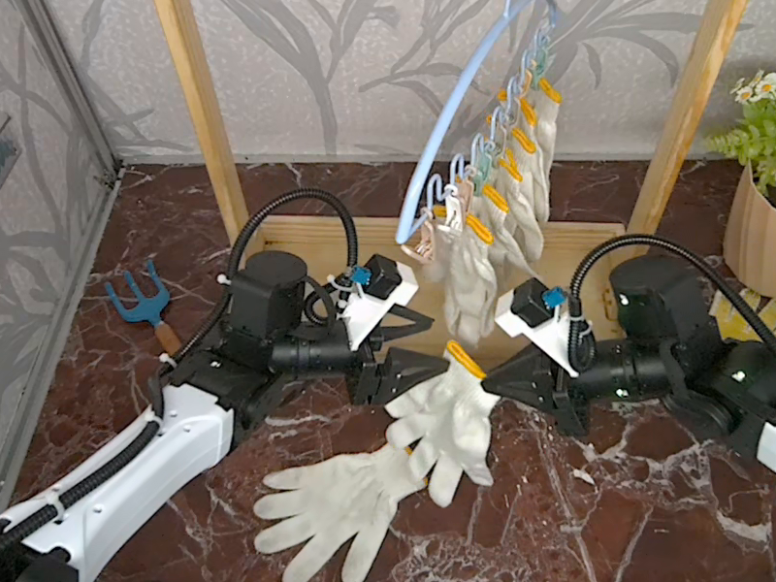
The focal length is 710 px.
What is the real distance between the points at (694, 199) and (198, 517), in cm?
88.5
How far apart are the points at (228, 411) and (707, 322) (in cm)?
40.1
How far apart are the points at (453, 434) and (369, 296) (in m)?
0.191
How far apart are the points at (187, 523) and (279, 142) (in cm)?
63.8
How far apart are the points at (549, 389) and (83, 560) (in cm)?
39.6
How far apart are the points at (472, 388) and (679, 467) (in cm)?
35.3
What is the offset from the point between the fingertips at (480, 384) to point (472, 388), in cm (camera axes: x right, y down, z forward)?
-0.7, 0.6, 0.9
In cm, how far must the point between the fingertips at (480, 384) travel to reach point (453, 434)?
7.5
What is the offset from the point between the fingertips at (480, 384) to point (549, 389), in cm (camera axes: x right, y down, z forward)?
5.9, -0.7, -5.3
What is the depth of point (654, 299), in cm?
58.0
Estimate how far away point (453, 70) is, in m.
1.138
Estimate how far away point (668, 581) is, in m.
0.810
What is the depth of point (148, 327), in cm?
101.1
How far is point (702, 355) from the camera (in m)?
0.593
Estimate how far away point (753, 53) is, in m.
1.121
